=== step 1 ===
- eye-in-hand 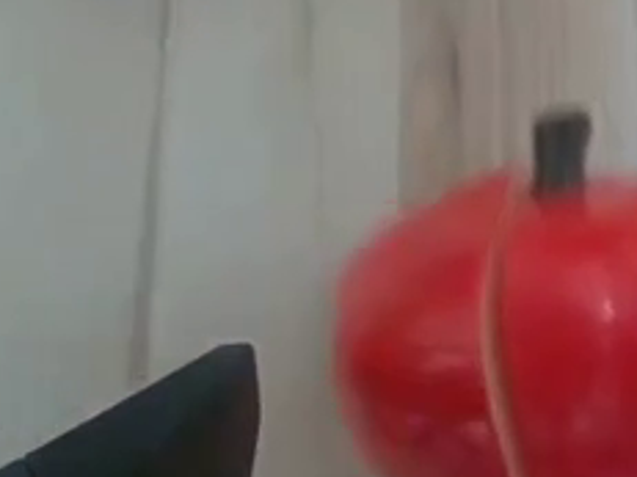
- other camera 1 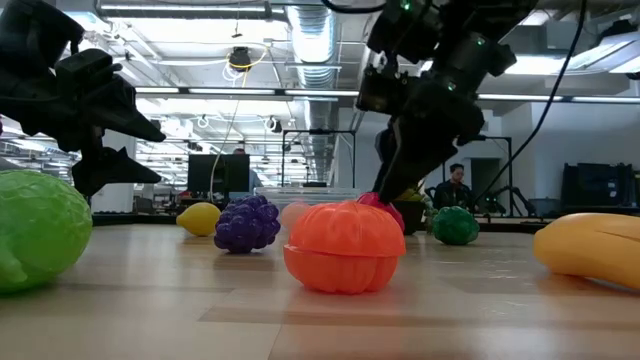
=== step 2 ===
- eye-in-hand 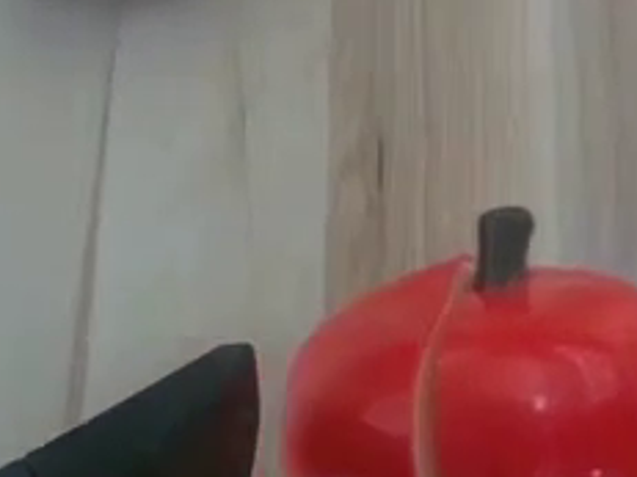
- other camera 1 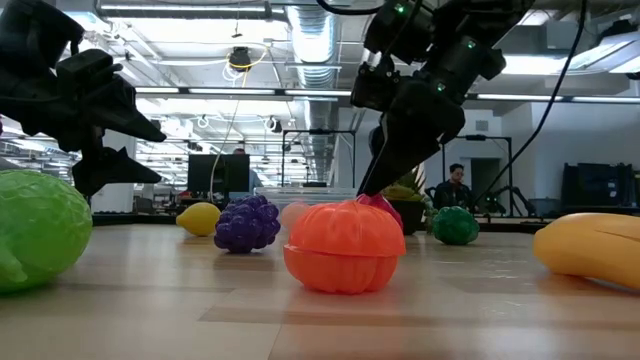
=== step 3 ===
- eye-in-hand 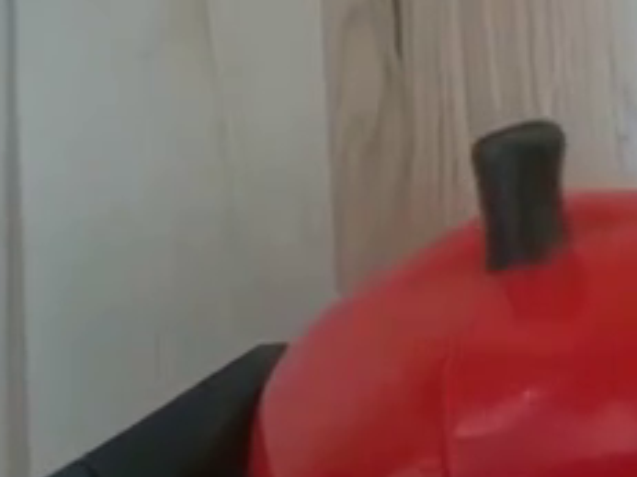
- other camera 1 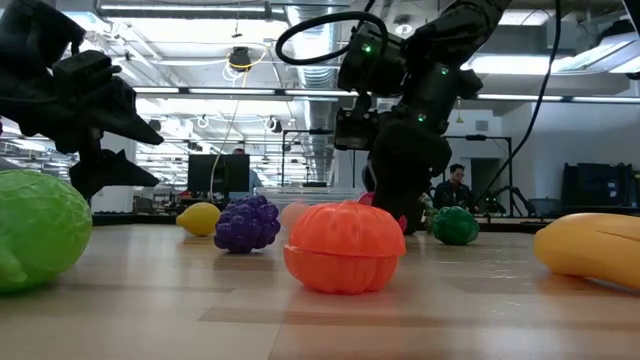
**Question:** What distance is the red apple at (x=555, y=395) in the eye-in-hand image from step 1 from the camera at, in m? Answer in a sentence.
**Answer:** Relative to the camera, the red apple at (x=555, y=395) in the eye-in-hand image from step 1 sits at a depth of 0.100 m.

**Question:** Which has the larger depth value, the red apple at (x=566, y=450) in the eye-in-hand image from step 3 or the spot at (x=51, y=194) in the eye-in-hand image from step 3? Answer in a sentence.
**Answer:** For the red apple at (x=566, y=450) in the eye-in-hand image from step 3 versus the spot at (x=51, y=194) in the eye-in-hand image from step 3, the deeper object is the spot at (x=51, y=194) in the eye-in-hand image from step 3.

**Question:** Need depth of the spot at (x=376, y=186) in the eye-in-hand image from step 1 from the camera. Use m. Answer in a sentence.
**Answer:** Seen from the camera, the spot at (x=376, y=186) in the eye-in-hand image from step 1 lies at a depth of 0.162 m.

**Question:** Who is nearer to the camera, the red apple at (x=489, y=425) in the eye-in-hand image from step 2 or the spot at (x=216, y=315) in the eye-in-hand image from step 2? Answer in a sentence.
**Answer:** Of the red apple at (x=489, y=425) in the eye-in-hand image from step 2 and the spot at (x=216, y=315) in the eye-in-hand image from step 2, nearest the camera position is the red apple at (x=489, y=425) in the eye-in-hand image from step 2.

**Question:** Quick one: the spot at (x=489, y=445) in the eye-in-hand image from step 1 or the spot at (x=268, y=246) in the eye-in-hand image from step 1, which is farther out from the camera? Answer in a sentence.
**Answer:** Of the pair the spot at (x=268, y=246) in the eye-in-hand image from step 1 and the spot at (x=489, y=445) in the eye-in-hand image from step 1, the one farther out is the spot at (x=268, y=246) in the eye-in-hand image from step 1.

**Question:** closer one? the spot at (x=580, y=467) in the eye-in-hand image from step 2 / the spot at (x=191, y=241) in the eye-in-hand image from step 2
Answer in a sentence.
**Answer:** Of the two, the spot at (x=580, y=467) in the eye-in-hand image from step 2 and the spot at (x=191, y=241) in the eye-in-hand image from step 2, the one nearest the camera is the spot at (x=580, y=467) in the eye-in-hand image from step 2.

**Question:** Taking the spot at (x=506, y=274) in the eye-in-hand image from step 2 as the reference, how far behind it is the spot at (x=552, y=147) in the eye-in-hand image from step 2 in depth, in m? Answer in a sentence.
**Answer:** The difference in camera distance, the spot at (x=552, y=147) in the eye-in-hand image from step 2 minus the spot at (x=506, y=274) in the eye-in-hand image from step 2, is 0.045 m.

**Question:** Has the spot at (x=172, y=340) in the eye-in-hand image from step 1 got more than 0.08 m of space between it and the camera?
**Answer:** Yes.

